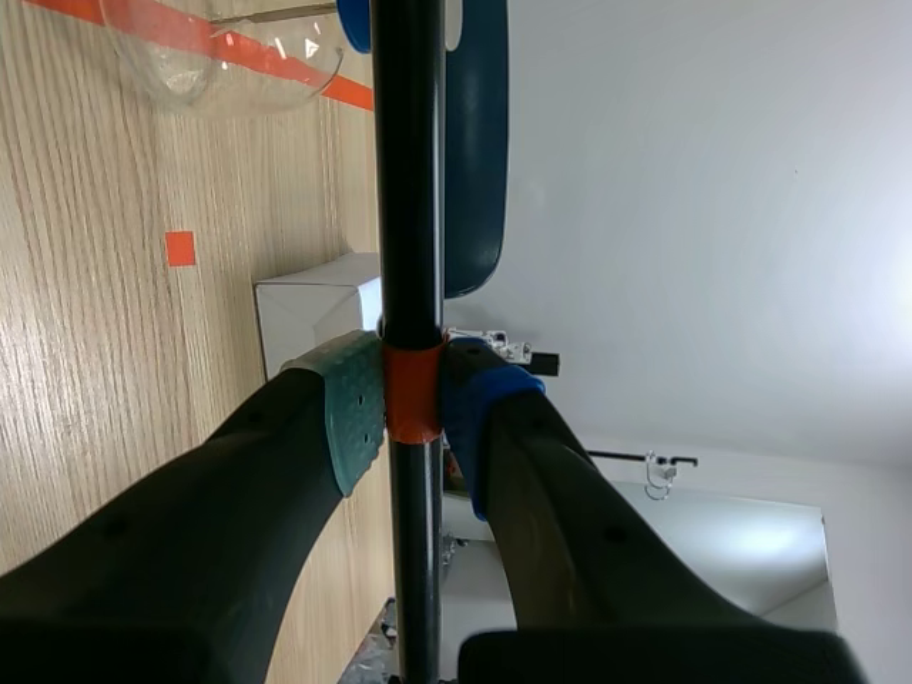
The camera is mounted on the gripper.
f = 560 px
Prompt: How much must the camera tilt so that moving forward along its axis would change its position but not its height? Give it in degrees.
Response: 17°.

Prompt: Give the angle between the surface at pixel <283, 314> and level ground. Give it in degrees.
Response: 87°.

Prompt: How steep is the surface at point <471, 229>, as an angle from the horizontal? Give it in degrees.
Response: 54°.

